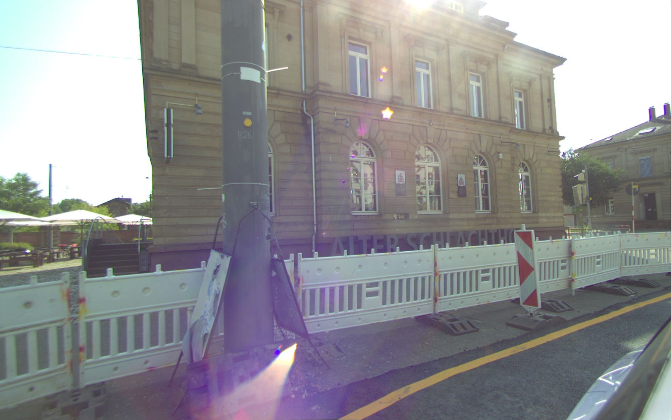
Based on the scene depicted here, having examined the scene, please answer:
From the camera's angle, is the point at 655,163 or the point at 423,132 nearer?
the point at 423,132

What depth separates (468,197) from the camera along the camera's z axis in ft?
50.8

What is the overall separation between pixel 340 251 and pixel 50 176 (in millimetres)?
42257

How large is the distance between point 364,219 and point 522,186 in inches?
431

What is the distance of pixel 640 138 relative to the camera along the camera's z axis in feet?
126

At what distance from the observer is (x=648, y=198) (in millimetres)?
38896

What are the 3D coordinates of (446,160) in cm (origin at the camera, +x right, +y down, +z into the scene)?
(502, -191, 1508)

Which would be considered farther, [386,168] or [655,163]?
[655,163]

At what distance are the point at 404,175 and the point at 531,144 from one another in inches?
364

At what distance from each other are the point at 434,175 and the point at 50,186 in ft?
141

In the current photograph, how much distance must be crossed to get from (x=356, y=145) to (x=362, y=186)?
1.50 metres

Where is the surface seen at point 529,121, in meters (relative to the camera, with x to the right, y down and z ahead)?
(10.86, -4.42, 19.01)

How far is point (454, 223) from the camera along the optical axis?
15043mm

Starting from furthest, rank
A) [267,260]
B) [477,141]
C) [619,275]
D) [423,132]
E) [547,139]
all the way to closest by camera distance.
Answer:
[547,139], [477,141], [423,132], [267,260], [619,275]

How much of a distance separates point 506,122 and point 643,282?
11.1 m

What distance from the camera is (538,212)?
1857cm

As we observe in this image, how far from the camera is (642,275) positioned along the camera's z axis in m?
8.01

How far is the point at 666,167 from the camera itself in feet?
120

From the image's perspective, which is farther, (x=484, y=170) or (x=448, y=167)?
(x=484, y=170)

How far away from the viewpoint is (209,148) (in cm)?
1091

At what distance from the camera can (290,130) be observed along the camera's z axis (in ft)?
40.1

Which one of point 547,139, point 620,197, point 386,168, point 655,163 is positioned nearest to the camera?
point 386,168

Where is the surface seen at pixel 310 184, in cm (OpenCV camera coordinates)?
(-73, -75, 1250)
